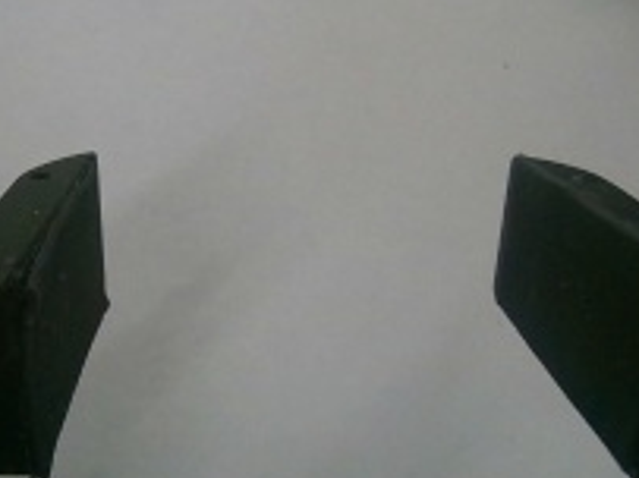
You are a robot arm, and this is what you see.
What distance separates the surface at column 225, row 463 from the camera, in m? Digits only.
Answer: 0.147
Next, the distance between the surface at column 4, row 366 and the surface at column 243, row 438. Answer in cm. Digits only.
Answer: 9.0
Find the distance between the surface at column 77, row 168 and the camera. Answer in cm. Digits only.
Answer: 9.5
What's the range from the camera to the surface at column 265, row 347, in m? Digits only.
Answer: 0.162
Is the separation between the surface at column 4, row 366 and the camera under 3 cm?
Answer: no
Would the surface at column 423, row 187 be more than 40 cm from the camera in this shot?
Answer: no
